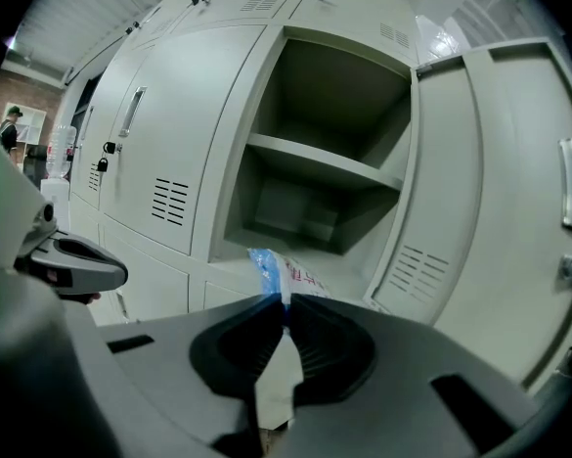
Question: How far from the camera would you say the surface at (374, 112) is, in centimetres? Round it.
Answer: Roughly 31 centimetres.

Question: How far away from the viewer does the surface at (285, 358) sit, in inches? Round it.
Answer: About 9 inches from the camera.

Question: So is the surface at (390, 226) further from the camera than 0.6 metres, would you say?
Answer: no

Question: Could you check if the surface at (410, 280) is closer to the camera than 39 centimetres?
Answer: yes

